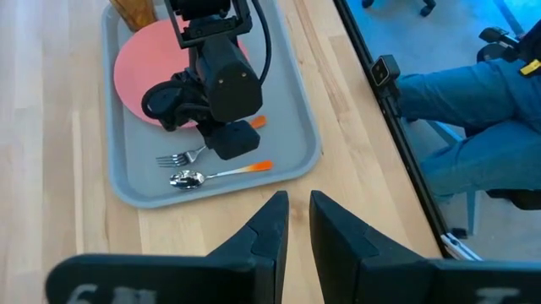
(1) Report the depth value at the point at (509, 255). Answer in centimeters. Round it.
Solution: Approximately 135 centimeters
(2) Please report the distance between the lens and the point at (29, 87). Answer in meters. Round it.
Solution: Approximately 0.49 meters
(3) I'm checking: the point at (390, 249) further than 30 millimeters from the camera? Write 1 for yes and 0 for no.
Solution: 1
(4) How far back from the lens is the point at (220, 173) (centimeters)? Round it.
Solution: Approximately 47 centimeters
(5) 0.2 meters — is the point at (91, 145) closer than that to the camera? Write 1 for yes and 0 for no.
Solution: 0
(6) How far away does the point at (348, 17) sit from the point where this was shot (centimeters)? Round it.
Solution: Approximately 63 centimeters
